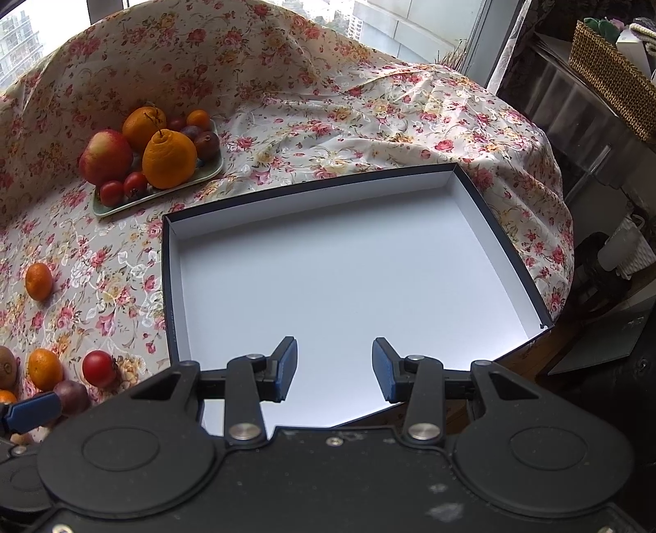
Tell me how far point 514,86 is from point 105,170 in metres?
0.722

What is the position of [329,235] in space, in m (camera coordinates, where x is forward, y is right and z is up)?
(0.301, -0.008, 0.034)

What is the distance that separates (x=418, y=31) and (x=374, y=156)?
9.877ft

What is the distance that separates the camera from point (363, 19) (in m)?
2.826

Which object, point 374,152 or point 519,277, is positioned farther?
point 374,152

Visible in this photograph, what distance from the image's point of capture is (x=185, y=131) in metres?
0.330

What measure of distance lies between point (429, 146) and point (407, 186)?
0.097 m

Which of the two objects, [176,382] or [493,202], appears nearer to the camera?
[176,382]

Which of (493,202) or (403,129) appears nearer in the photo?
(493,202)

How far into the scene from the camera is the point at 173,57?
29.7 centimetres

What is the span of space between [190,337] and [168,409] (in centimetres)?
20.1

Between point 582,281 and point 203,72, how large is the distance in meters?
0.930

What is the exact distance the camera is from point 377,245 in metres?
0.301

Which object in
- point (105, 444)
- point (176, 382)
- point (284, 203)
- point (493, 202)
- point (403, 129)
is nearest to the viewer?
point (105, 444)

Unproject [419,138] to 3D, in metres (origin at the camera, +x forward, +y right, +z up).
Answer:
(0.392, 0.116, 0.183)

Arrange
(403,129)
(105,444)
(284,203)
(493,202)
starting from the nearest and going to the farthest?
(105,444), (284,203), (493,202), (403,129)

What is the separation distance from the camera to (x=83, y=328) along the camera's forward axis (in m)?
0.225

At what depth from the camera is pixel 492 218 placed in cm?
29.0

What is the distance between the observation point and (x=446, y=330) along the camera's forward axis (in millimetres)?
265

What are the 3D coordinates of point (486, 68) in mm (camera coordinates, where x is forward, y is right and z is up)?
(849, 552, 740)

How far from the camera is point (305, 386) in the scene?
0.756 feet

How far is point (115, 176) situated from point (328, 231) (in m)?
0.273

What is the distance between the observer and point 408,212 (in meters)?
0.325
